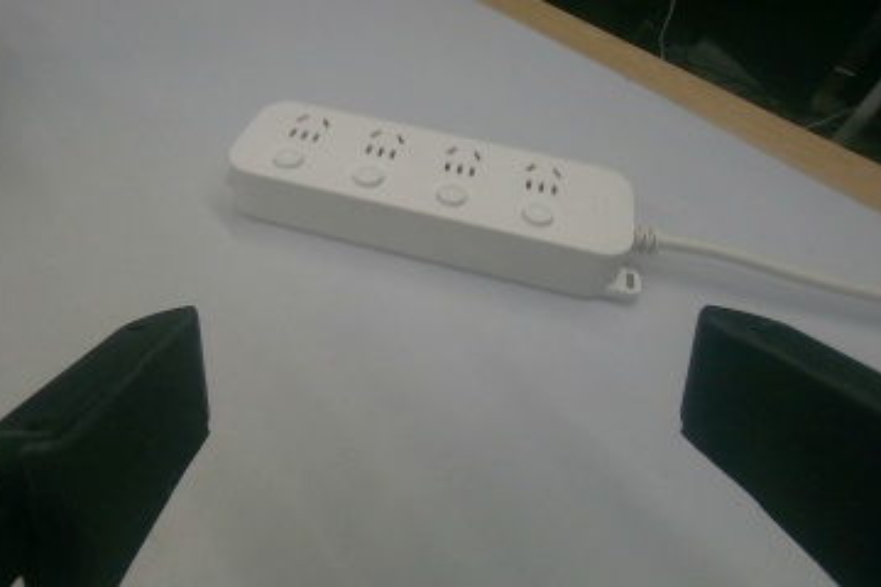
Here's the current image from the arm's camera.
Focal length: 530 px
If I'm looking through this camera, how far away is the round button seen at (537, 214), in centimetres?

25.0 centimetres

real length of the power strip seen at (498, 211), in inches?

7.8 inches

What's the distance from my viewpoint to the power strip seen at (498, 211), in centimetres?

25.2 centimetres

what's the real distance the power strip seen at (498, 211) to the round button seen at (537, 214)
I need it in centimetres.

1.8 centimetres

